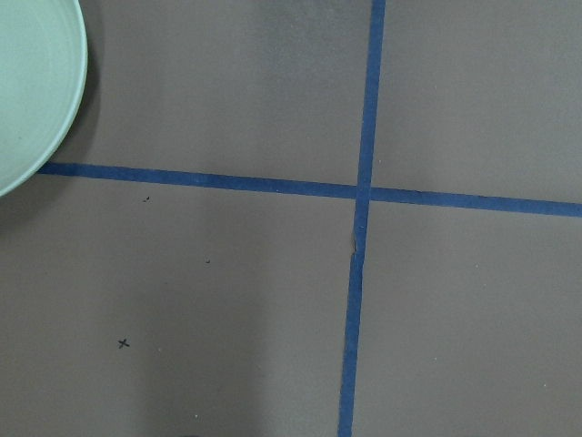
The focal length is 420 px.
Say the depth of the spot at column 121, row 76.
Answer: Along the camera's viewing axis, the spot at column 121, row 76 is 315 millimetres out.
How far does the camera sit from the spot at column 234, row 49?
Answer: The distance from the camera to the spot at column 234, row 49 comes out to 317 millimetres.
In this picture, how far from the camera is the spot at column 24, row 69?
Answer: The distance from the camera to the spot at column 24, row 69 comes out to 308 millimetres.
